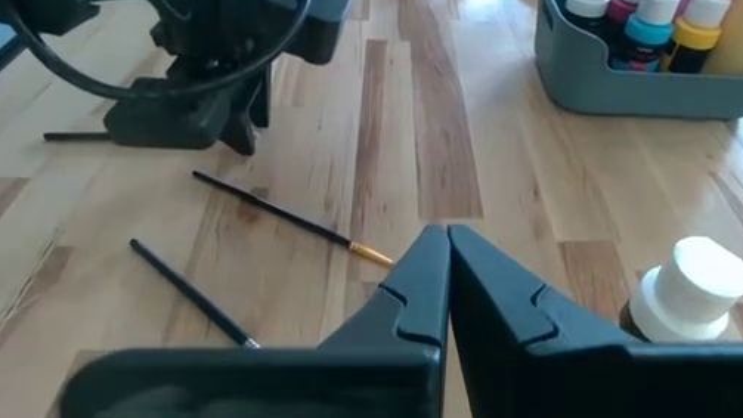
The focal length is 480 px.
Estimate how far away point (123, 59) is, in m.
0.433
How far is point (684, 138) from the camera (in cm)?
39.2
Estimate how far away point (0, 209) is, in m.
0.302
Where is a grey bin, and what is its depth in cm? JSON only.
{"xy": [591, 87], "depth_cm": 37.9}
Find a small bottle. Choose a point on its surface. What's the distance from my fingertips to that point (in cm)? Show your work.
Where the fingertips would meet: pixel (454, 240), depth ≈ 10.9 cm
Small bottle: pixel (646, 34), depth ≈ 36.6 cm
Forward = object depth − fingertip depth = 36.6 − 10.9 = 25.7 cm
Right of the fingertips ≈ 17.3 cm
Down from the fingertips ≈ -11.4 cm
Distance = √(forward² + right² + down²) = √(25.7² + 17.3² + (-11.4)²) = 33.0 cm
